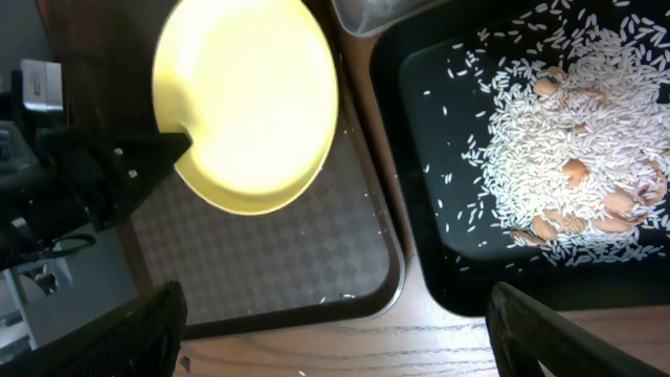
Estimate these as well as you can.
tool tip to the whitish rice-like scraps at (x=554, y=147), in tool frame
A rough figure will do. Don't use digits.
Answer: One hundred thirty-nine millimetres to the right, six millimetres up, one hundred thirty-three millimetres forward.
